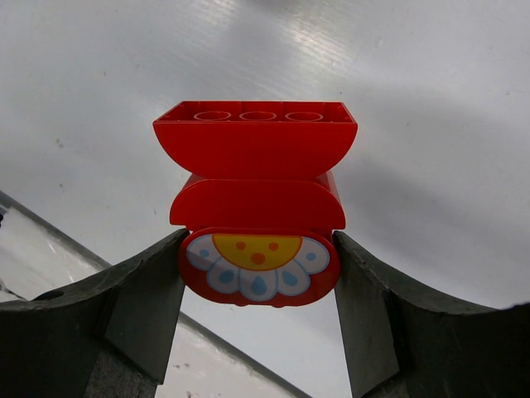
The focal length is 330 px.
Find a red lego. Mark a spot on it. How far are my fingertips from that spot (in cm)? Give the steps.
Where the fingertips would meet: pixel (259, 237), depth ≈ 14.9 cm
Red lego: pixel (262, 211), depth ≈ 11.3 cm
Ahead = object depth - fingertip depth = 11.3 - 14.9 = -3.6 cm
Right of the fingertips ≈ 0.2 cm
Down from the fingertips ≈ -1.3 cm
Total distance = √(ahead² + right² + down²) = √((-3.6)² + 0.2² + (-1.3)²) = 3.8 cm
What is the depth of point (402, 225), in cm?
24.0
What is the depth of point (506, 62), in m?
0.20
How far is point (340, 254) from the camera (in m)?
0.12
